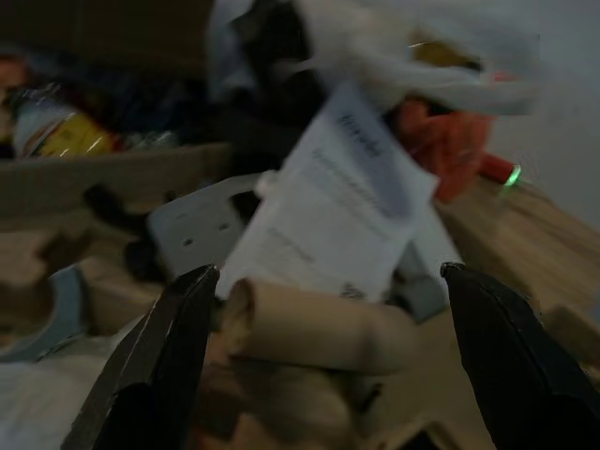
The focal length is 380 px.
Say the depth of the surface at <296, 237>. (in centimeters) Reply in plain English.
Somewhere near 21 cm.

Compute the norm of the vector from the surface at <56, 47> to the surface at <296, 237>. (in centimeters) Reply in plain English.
It's about 19 cm.

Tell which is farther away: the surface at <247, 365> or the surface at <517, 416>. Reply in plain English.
The farther one is the surface at <247, 365>.

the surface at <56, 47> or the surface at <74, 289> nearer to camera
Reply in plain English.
The surface at <74, 289>, it seems.

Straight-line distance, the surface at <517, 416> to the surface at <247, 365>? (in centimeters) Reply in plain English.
~12 cm

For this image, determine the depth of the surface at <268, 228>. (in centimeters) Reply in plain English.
It's about 20 cm away.

